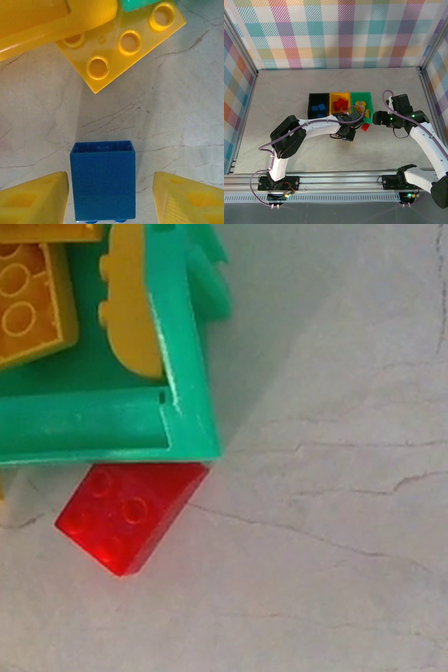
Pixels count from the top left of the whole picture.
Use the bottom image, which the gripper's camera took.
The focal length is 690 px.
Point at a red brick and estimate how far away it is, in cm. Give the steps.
Pixel: (130, 513)
Opposite edges: (90, 471), (168, 527)
Span in pixels = √((168 − 90)² + (527 − 471)²) = 96 px
Real span ≈ 3.3 cm
Depth = focal length × real span / span in pixels = 690 × 3.3 / 96 = 23.7 cm
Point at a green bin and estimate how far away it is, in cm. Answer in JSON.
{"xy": [20, 422], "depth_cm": 22.6}
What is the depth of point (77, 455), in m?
0.229
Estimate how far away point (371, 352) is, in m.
0.230
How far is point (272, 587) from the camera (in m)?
0.241
